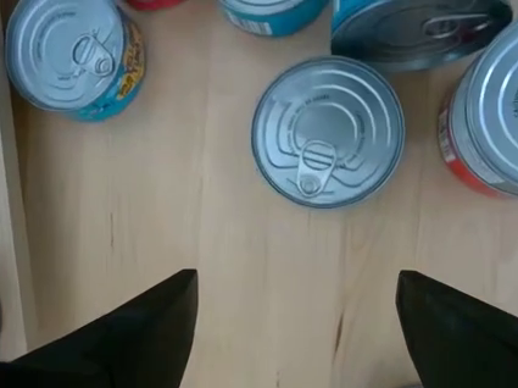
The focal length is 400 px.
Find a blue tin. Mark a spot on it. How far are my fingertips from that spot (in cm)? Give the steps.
Where the fingertips would meet: at (293, 292), depth ≈ 11.0 cm
Blue tin: at (266, 20), depth ≈ 23.7 cm
Forward = object depth − fingertip depth = 23.7 − 11.0 = 12.7 cm
Right of the fingertips ≈ -0.4 cm
Down from the fingertips ≈ -14.1 cm
Distance = √(forward² + right² + down²) = √(12.7² + (-0.4)² + (-14.1)²) = 19.0 cm
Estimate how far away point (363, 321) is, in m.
0.252
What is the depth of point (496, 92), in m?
0.178
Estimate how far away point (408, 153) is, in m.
0.243
